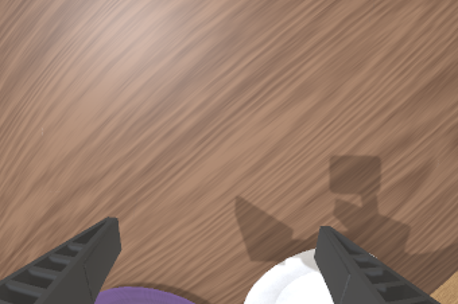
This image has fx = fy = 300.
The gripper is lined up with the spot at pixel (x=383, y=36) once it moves 5.9 inches right and 4.4 inches up.
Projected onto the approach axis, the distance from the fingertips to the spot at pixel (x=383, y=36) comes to 5.8 inches.
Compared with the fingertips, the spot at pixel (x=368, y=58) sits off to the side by 5.2 inches right.
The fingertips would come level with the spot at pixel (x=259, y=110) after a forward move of 5.8 inches.
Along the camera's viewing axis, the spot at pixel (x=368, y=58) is 9.3 inches out.
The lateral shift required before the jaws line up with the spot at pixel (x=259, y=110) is 1.3 inches right.
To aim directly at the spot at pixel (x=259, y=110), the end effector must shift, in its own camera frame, up.
